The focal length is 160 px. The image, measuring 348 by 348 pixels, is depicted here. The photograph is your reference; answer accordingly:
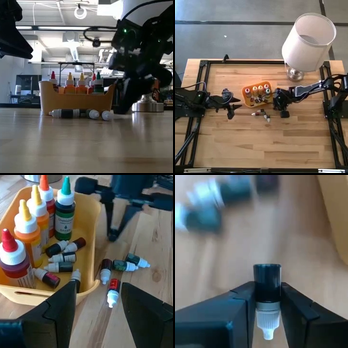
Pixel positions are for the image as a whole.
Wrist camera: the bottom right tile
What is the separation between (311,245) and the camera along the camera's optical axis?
0.121m

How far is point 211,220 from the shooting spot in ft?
0.375

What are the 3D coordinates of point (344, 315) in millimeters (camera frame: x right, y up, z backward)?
(59, -38, -112)

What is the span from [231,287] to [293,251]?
5.5 centimetres

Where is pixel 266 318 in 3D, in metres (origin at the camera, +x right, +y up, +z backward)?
(0.003, -0.033, -0.091)

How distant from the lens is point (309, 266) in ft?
0.388

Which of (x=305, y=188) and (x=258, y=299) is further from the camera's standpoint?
(x=305, y=188)

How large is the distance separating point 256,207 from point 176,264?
7.9 cm

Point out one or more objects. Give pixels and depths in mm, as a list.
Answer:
- small dark vial [267,283]: 90 mm

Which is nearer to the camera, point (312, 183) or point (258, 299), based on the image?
point (258, 299)

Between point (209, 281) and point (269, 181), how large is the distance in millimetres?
88

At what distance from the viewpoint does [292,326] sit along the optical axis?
7.6cm

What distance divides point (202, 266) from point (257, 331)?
0.209 ft

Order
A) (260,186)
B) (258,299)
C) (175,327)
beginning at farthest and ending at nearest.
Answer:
(260,186)
(258,299)
(175,327)

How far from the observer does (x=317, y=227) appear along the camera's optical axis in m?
0.123

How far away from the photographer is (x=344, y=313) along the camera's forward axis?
0.368ft

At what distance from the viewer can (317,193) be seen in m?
0.128

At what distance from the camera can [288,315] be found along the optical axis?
0.081m
